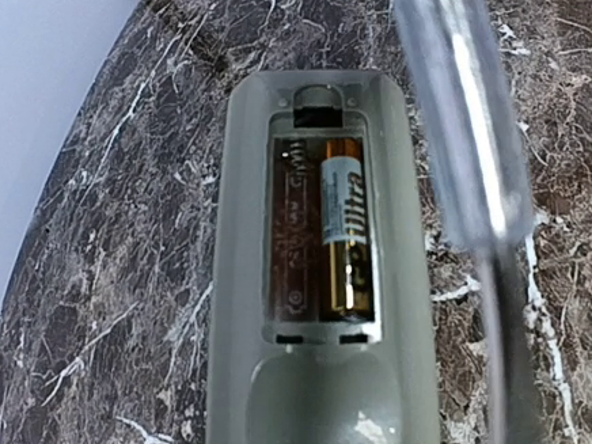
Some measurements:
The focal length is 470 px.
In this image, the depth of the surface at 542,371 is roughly 9 inches.
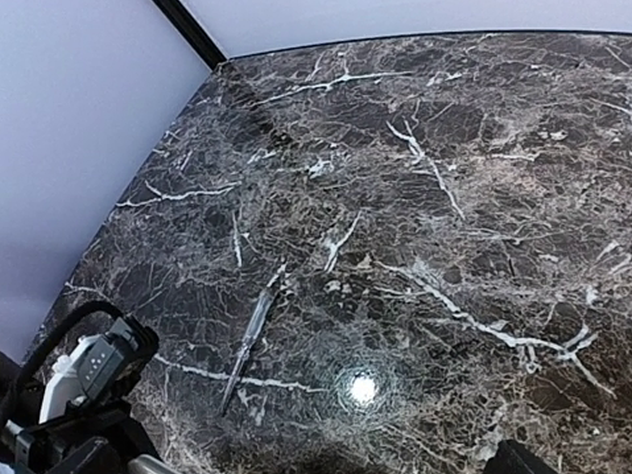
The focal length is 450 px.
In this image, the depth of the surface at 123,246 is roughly 25 inches.
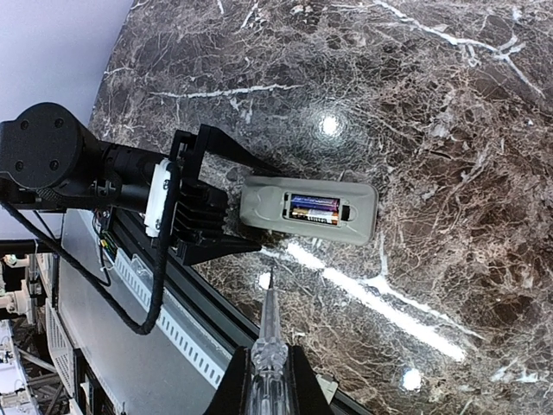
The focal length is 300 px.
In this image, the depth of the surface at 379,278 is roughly 9 inches.
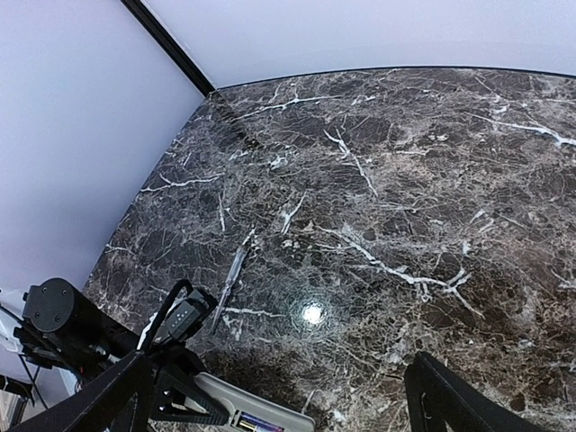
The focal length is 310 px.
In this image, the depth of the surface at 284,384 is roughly 12 inches.
